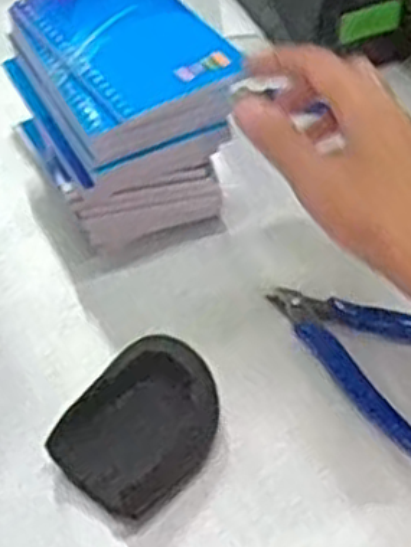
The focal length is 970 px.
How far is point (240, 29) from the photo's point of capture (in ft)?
2.26

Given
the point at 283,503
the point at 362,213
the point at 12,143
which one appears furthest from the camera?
the point at 12,143

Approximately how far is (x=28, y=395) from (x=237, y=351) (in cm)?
11.2

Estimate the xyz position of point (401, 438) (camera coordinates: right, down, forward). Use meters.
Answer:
(0.095, 0.080, 0.475)

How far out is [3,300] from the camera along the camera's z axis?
1.782 ft

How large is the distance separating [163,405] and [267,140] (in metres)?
0.14

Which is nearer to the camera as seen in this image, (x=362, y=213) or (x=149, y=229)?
(x=362, y=213)

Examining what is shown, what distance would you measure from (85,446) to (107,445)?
0.034 feet

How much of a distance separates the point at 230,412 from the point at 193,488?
4.6 centimetres

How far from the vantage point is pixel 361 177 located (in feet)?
1.34

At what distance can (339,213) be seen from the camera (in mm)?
412

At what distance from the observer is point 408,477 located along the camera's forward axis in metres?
0.47

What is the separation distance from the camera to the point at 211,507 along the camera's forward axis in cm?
45.7

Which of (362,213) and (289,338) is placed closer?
(362,213)

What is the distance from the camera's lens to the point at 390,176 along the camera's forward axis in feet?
1.32

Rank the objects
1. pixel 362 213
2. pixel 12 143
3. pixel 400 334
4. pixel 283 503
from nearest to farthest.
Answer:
pixel 362 213 < pixel 283 503 < pixel 400 334 < pixel 12 143

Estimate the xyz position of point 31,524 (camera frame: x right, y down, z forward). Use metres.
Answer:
(-0.082, 0.119, 0.453)

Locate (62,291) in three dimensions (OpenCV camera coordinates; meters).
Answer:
(-0.081, 0.010, 0.546)

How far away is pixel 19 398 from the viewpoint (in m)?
0.50

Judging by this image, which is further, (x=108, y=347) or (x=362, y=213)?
(x=108, y=347)

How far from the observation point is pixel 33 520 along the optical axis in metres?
0.46

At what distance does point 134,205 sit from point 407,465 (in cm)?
20.2

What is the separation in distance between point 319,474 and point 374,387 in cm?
5.5
